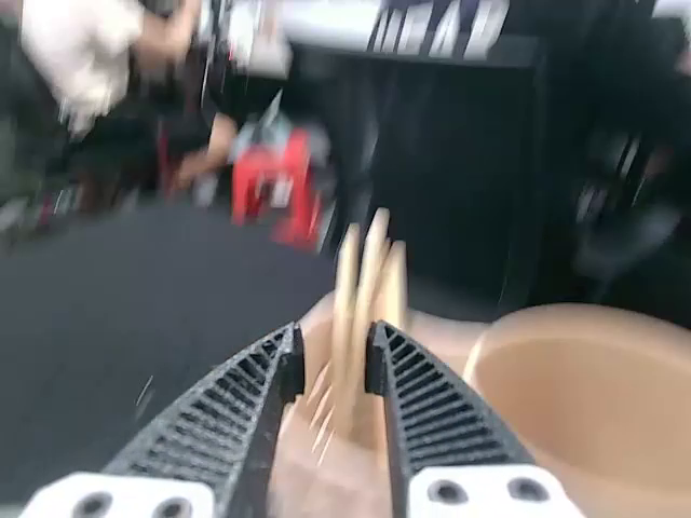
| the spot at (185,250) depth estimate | 502 mm. |
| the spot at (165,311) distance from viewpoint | 422 mm. |
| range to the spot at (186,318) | 415 mm. |
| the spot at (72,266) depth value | 482 mm. |
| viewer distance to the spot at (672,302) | 595 mm. |
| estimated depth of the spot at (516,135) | 550 mm. |
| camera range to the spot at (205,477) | 79 mm. |
